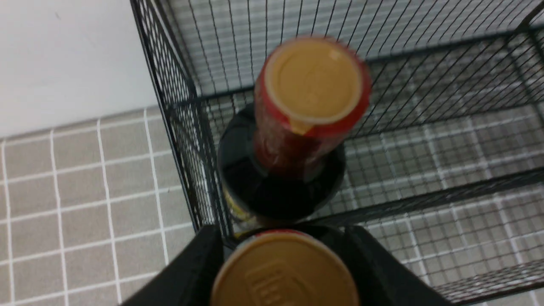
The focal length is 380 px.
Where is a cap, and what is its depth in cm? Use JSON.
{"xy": [284, 270], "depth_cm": 9.0}
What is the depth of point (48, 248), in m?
0.379
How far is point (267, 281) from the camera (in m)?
0.090
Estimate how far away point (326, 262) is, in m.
0.090
